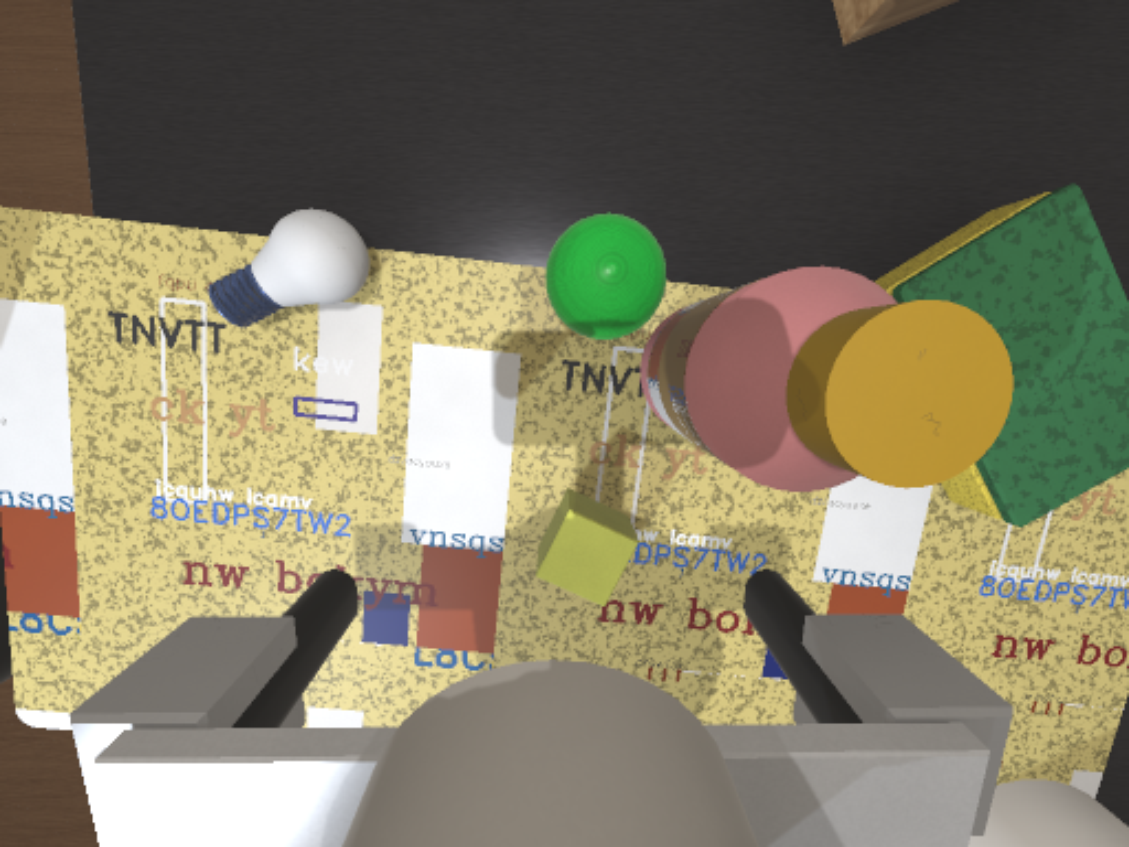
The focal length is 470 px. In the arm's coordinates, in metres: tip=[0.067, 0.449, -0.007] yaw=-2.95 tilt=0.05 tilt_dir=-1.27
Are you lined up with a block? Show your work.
Block: pixel (585, 548)
Going straight down, the gripper lands at: (553, 547)
Offset right in the image ≈ 0.011 m
Offset up in the image ≈ 0.000 m
Image right, in the arm's axes = (cos(yaw), sin(yaw)) = (cos(-2.95), sin(-2.95)) = (-0.982, -0.190)
Image up, in the arm's axes = (-sin(yaw), cos(yaw)) = (0.190, -0.982)
Move = offset right × image right + offset up × image up = 0.011 × (-0.982, -0.190) + 0.000 × (0.190, -0.982) = (-0.011, -0.002) m
New position = tip + move = (0.067, 0.449) + (-0.011, -0.002) = (0.056, 0.447) m
Length of the move = √((-0.011)² + (-0.002)²) = 0.011 m
Lined up (within 0.02 m)? 0.011 < 0.02, so yes
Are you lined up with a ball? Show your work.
Ball: pixel (605, 276)
Going straight down, the gripper lands at: (553, 547)
Offset right in the image ≈ 0.015 m
Offset up in the image ≈ 0.089 m
Image right, in the arm's axes = (cos(yaw), sin(yaw)) = (cos(-2.95), sin(-2.95)) = (-0.982, -0.190)
Image up, in the arm's axes = (-sin(yaw), cos(yaw)) = (0.190, -0.982)
Move = offset right × image right + offset up × image up = 0.015 × (-0.982, -0.190) + 0.089 × (0.190, -0.982) = (0.002, -0.090) m
New position = tip + move = (0.067, 0.449) + (0.002, -0.090) = (0.069, 0.359) m
Length of the move = √(0.002² + (-0.090)²) = 0.090 m
Lined up (within 0.02 m)? 0.090 ≥ 0.02, so no
